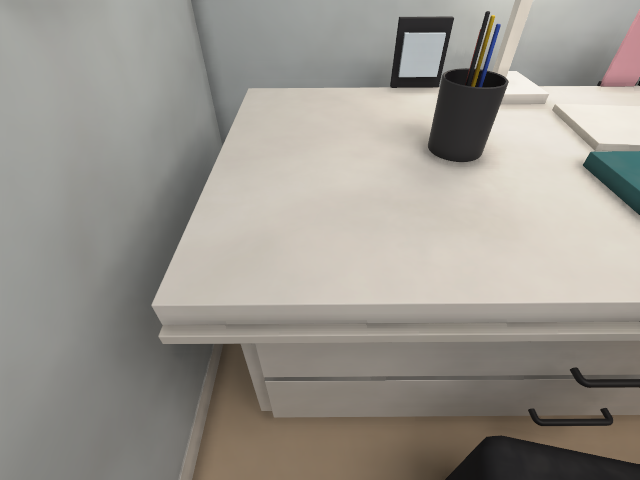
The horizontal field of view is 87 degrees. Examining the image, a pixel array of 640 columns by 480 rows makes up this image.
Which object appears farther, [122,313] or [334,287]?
[122,313]

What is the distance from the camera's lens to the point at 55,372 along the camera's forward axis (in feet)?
1.418

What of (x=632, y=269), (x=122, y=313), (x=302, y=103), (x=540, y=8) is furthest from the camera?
(x=540, y=8)

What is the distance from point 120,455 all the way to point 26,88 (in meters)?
0.572

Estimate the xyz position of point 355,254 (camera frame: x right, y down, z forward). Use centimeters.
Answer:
(4.6, 1.9, 43.6)

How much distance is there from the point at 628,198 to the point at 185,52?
980mm

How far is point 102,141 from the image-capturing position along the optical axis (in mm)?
529

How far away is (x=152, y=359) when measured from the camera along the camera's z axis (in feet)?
2.236

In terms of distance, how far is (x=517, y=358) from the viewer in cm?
71.4

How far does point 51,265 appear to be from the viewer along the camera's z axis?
0.427 meters

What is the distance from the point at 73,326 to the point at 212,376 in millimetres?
654

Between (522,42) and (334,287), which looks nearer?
(334,287)

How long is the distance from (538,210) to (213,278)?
475 millimetres

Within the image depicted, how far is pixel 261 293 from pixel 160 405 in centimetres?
51.3

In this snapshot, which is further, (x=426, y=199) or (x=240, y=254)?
(x=426, y=199)

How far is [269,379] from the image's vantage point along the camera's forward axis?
30.86 inches

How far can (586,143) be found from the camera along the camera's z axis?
2.172 ft

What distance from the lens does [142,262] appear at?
0.646 metres

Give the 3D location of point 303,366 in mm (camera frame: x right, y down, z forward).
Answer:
(-36, 276, 733)

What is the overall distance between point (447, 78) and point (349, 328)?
0.472 m

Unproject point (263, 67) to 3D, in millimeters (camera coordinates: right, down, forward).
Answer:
(-171, -521, 1013)

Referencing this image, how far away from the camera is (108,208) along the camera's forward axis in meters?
0.543

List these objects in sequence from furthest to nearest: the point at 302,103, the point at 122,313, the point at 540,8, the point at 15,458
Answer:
the point at 540,8
the point at 302,103
the point at 122,313
the point at 15,458
